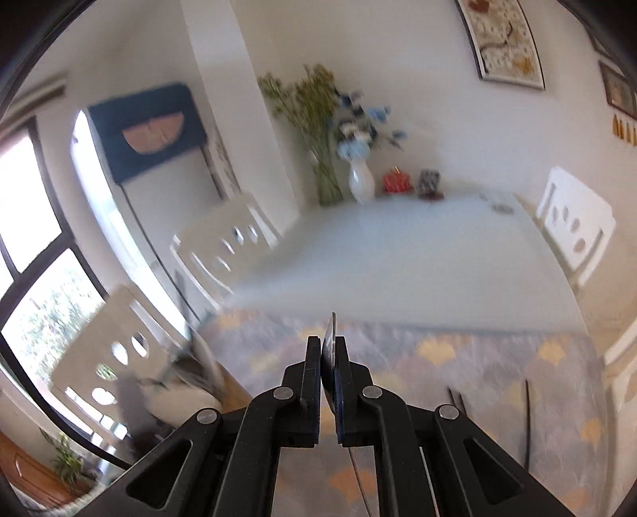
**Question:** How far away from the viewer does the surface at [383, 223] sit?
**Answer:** About 67.5 centimeters

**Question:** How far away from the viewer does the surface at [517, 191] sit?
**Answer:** About 65.1 centimeters

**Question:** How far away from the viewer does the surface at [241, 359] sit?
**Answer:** About 39.5 centimeters

